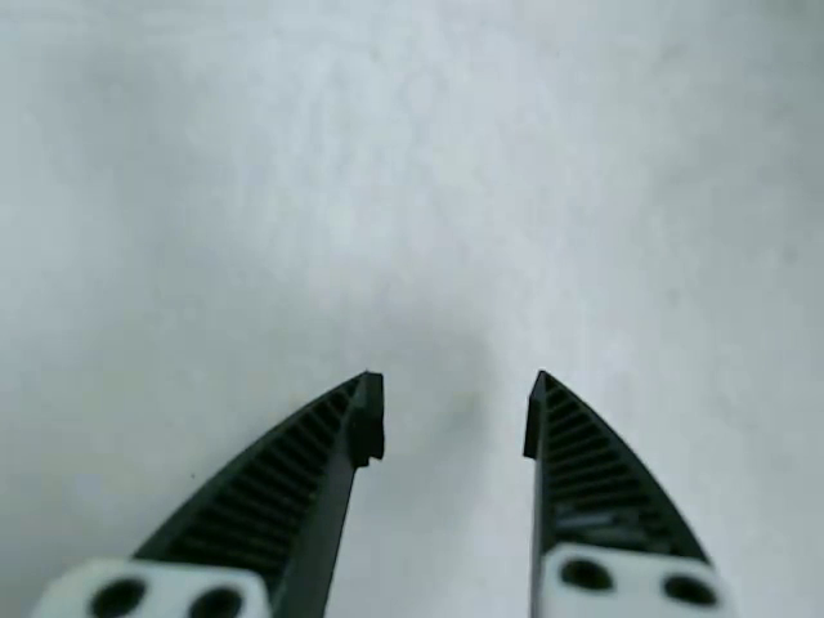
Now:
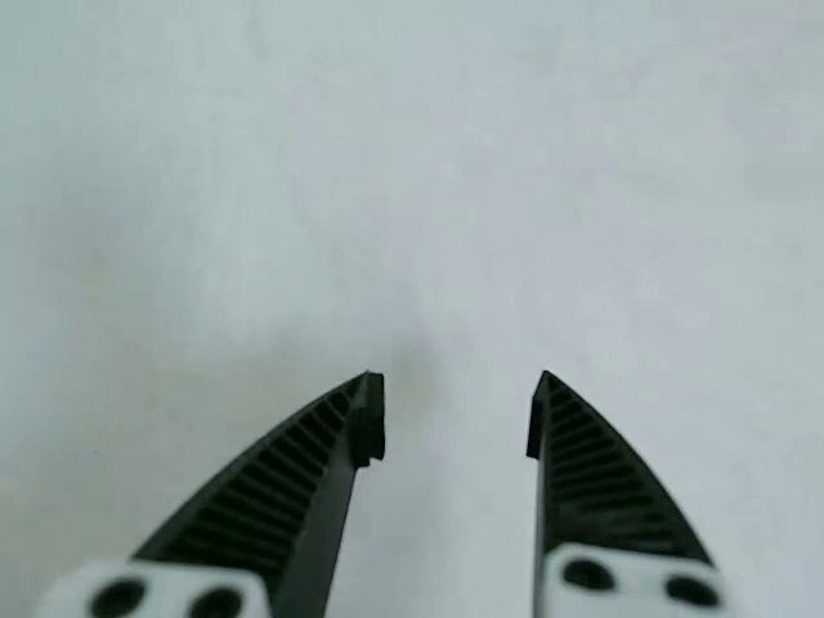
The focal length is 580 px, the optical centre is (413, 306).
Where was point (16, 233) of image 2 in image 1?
[99, 195]
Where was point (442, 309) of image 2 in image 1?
[600, 350]
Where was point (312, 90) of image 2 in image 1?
[461, 49]
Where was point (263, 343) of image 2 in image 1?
[382, 363]
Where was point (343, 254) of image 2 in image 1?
[484, 267]
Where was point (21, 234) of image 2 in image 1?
[105, 197]
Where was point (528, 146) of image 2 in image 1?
[733, 153]
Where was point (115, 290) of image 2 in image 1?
[214, 278]
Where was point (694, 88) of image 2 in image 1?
out of view
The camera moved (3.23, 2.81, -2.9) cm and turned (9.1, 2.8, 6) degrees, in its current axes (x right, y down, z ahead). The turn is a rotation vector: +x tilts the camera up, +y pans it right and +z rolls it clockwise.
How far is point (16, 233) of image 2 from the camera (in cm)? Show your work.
Same point in image 1: (99, 195)
Lens distortion: small
Without the rotation = (99, 195) rotated by (-9.1, -2.8, -6) degrees = (61, 322)
Parallax in y = 322 − 233 = 89 px
Pixels from centre = 322 − 306 = 16 px
Depth = (focal length × move down − pixels from centre × move ahead) ÷ parallax = (580 × 2.81 − 16 × (-2.9)) ÷ 89 = (1629.8 − (-46.4)) ÷ 89 = 1676.2 ÷ 89 = 18.8 cm
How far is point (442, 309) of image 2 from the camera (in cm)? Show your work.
Same point in image 1: (600, 350)
Lens distortion: small
Without the rotation = (600, 350) rotated by (-9.1, -2.8, -6) degrees = (581, 424)
Parallax in x = 581 − 442 = 139 px
Pixels from centre = 581 − 413 = 168 px
Depth = (focal length × move right − pixels from centre × move ahead) ÷ parallax = (580 × 3.23 − 168 × (-2.9)) ÷ 139 = (1873.4 − (-487.2)) ÷ 139 = 2360.6 ÷ 139 = 17.0 cm
